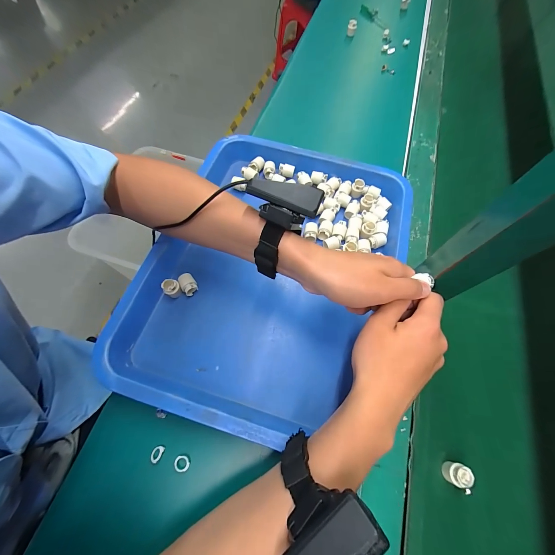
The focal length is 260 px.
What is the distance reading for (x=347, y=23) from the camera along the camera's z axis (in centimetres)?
69.8

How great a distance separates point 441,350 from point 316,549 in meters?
0.185

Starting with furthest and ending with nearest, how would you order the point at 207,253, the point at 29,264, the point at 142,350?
the point at 29,264 → the point at 207,253 → the point at 142,350

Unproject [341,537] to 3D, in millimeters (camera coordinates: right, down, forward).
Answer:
(39, 158, 158)

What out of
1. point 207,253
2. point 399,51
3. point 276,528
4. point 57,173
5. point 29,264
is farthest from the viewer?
point 29,264

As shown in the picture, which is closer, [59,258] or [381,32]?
[381,32]

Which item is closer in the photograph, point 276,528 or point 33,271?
point 276,528

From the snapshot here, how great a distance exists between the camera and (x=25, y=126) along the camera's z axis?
0.734 ft

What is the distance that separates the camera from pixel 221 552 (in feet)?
0.610

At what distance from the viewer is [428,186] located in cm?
47.2

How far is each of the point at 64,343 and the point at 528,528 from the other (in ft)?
2.366

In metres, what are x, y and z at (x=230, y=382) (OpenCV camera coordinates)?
(-0.058, 0.129, 0.322)

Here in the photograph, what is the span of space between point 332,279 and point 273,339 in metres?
0.148

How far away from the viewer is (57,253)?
1087mm

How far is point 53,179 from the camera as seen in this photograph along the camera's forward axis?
0.767 feet

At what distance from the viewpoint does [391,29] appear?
0.701m

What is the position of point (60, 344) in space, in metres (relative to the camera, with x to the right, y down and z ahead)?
(-0.390, 0.121, 0.469)

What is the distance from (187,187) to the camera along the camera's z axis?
27.3 cm

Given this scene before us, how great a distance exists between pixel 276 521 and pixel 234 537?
0.034 metres

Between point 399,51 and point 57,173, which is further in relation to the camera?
point 399,51

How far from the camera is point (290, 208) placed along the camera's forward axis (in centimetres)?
24.0

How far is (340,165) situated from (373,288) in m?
0.292

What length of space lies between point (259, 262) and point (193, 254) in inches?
5.86
